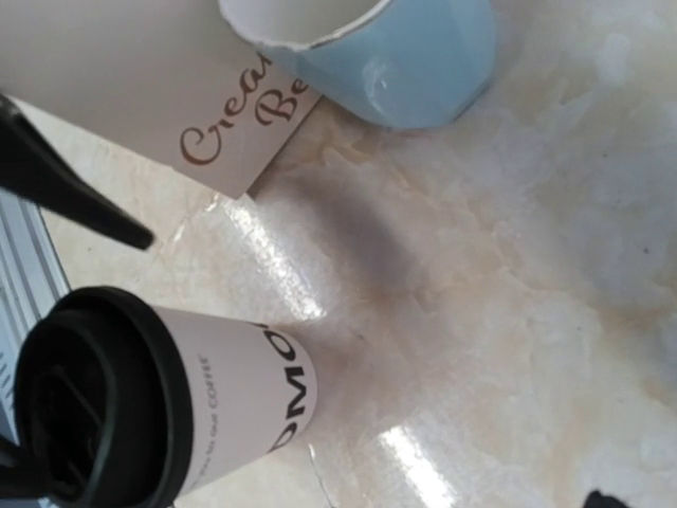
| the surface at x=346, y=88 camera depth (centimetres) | 18.4 |
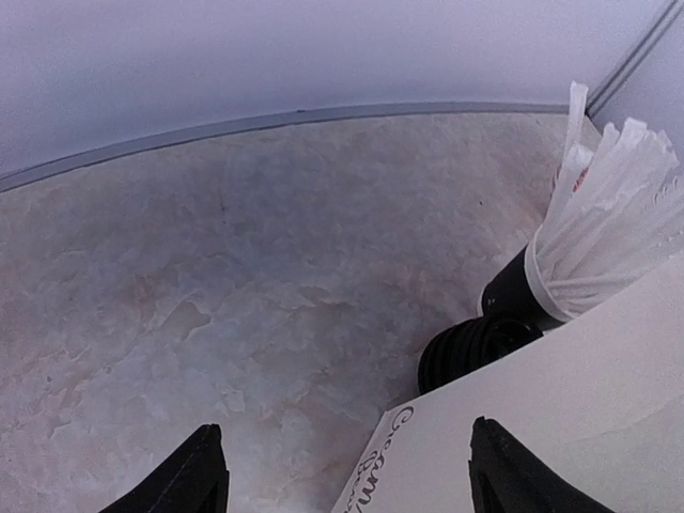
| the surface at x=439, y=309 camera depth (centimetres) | 34.9 |
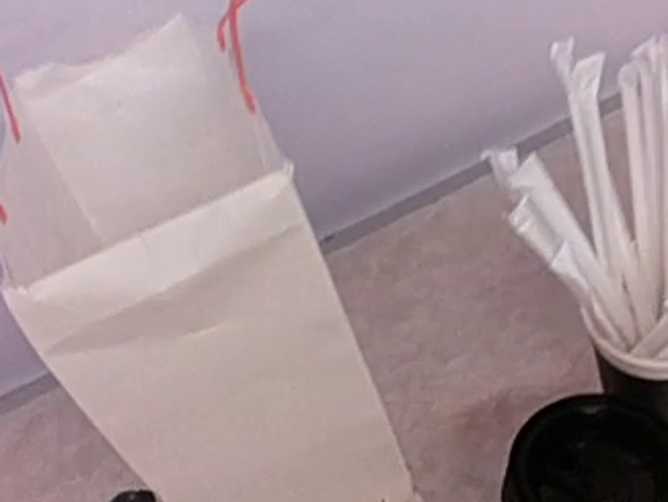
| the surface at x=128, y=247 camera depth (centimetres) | 23.5 |
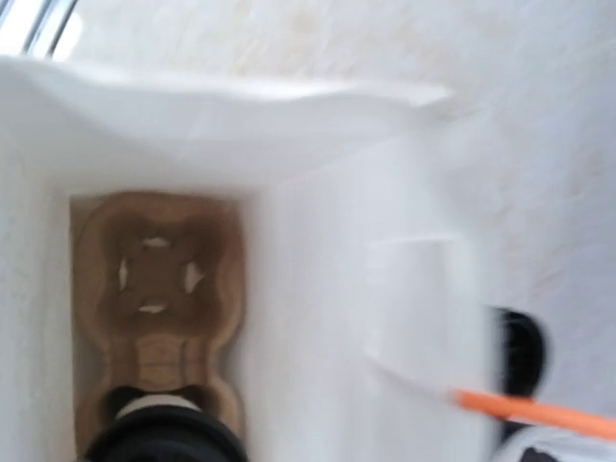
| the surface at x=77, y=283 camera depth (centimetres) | 29.6 |
